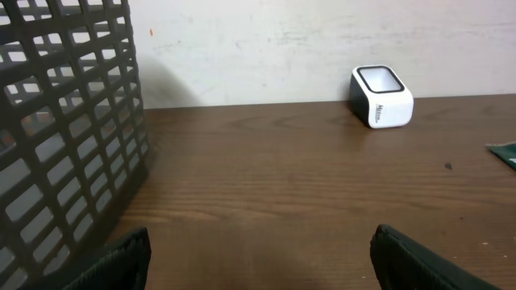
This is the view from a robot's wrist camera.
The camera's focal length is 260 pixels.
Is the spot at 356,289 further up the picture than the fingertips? No.
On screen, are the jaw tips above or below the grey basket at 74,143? Below.
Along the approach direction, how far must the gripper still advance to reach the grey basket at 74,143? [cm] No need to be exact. 13 cm.
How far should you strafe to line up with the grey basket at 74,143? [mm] 160 mm left.
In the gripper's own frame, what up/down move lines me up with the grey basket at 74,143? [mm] 25 mm down.
